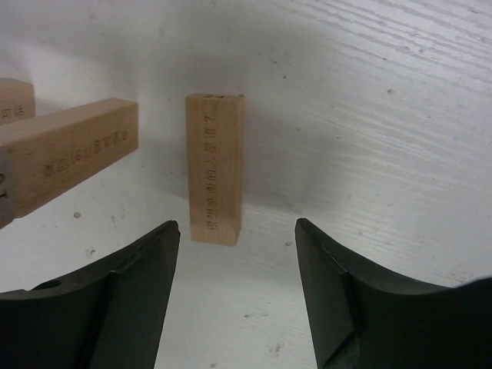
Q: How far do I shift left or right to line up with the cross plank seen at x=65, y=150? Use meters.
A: Left 0.059 meters.
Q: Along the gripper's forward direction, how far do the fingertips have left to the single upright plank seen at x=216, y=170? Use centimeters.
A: 1.6 centimeters.
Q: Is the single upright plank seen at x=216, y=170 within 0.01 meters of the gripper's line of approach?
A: No.
